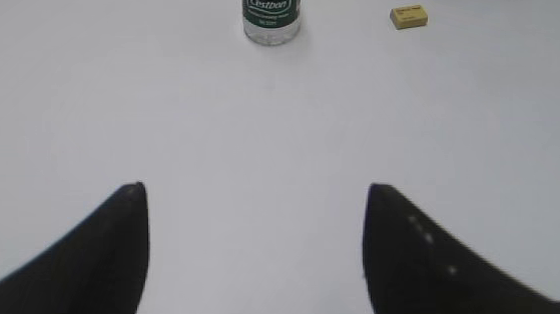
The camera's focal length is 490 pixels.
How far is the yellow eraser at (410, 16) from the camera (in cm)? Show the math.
True size ~ 3.4 cm
Edge pixels: (392, 19), (426, 14)
Apparent size = sqrt((426 - 392)**2 + (19 - 14)**2) = 34 px
Depth = focal length * true size / apparent size = 490 * 3.4 / 34 = 49.0 cm
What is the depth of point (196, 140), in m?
0.409
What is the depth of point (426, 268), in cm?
8.3
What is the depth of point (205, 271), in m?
0.332
